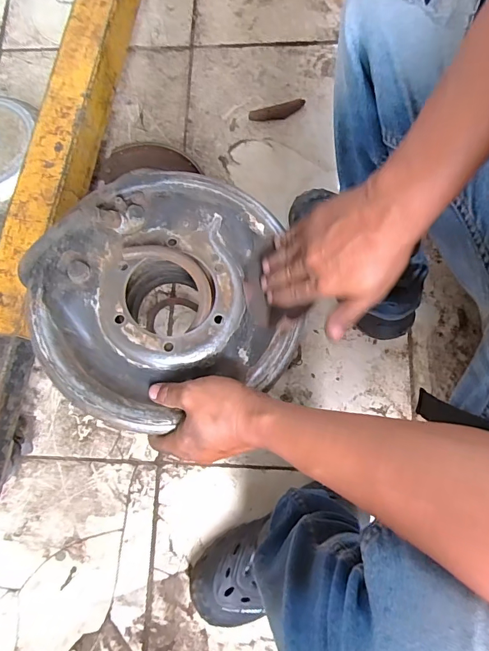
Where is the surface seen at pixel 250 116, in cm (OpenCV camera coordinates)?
(1.2, -39.7, 79.0)

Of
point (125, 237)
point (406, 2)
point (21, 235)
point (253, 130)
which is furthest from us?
point (253, 130)

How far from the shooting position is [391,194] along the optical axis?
0.980 feet

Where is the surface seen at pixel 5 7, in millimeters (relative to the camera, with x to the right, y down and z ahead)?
(-487, -650, 848)

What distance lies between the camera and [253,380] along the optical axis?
0.396m

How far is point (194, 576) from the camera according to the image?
1.952ft

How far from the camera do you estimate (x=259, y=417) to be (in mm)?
330

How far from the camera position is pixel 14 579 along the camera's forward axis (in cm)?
63.6

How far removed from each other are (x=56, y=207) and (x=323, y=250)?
0.427 m

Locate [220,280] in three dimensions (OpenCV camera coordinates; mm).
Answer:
(-25, -46, 428)

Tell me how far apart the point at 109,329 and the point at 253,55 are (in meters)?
0.696

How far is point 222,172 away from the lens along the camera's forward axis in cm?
77.3

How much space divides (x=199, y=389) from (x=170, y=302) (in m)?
0.378

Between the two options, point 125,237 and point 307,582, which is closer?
point 307,582

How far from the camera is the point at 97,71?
0.635 m

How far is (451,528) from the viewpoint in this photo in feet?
0.762

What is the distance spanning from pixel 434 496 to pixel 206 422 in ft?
0.583

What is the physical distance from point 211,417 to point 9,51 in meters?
0.908

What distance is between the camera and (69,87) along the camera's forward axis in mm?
622

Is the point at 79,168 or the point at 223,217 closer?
the point at 223,217

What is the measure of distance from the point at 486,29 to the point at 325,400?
52.0cm

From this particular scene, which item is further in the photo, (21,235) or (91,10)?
(91,10)

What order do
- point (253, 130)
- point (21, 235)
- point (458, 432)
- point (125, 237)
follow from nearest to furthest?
point (458, 432), point (125, 237), point (21, 235), point (253, 130)
